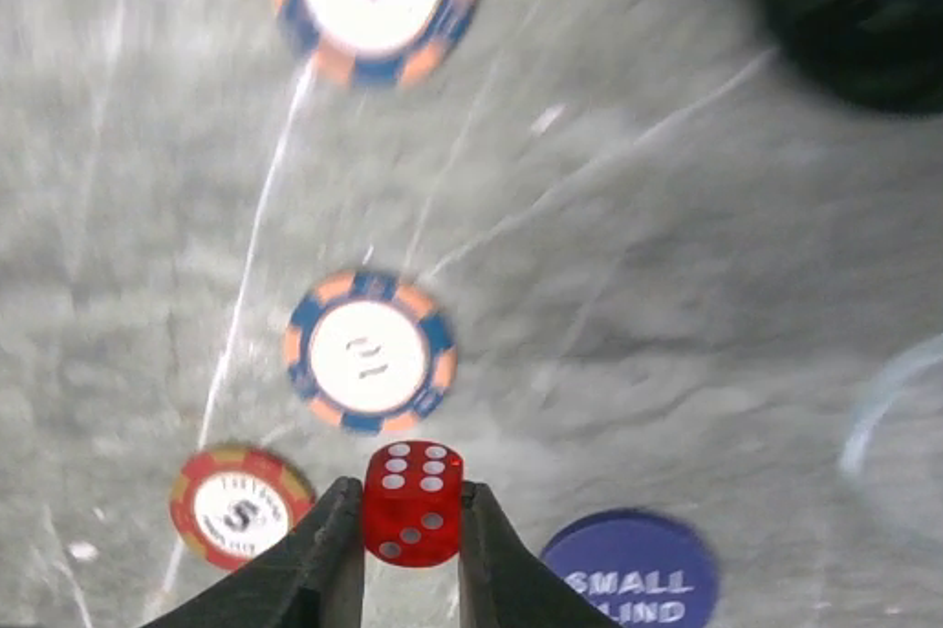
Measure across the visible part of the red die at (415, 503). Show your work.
Physical size ≈ 1.6 cm
Endpoints: (363, 500), (459, 506)
Size in pixels = √((459 - 363)² + (506 - 500)²) = 96 px
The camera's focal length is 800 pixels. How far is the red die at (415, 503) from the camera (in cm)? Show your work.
Depth = focal length · physical size / size in pixels = 800 · 1.6 / 96 = 13.3 cm
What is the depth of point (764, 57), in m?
0.153
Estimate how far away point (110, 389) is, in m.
0.202
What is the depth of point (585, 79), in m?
0.158
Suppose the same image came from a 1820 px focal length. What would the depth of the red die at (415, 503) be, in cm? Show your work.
Depth = focal length · physical size / size in pixels = 1820 · 1.6 / 96 = 30.3 cm
